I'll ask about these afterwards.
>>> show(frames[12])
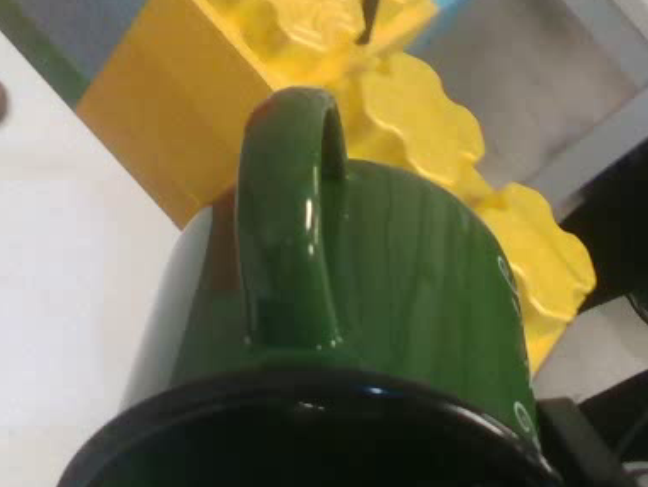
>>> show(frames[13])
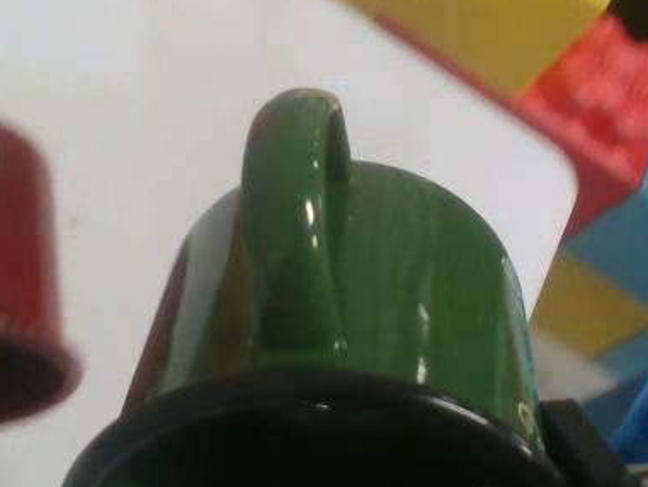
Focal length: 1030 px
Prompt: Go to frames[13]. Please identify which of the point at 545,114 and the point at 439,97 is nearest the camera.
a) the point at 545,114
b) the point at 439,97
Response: b

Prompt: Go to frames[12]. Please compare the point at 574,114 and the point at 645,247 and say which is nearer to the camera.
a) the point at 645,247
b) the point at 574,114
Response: a

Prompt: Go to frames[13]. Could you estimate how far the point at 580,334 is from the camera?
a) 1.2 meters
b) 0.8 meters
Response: a

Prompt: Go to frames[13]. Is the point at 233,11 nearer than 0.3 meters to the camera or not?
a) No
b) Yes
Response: a

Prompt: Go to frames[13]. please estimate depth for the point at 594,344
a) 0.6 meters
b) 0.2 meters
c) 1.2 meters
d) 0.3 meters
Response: c

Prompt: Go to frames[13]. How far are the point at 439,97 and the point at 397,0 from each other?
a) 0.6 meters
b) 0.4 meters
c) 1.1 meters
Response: b

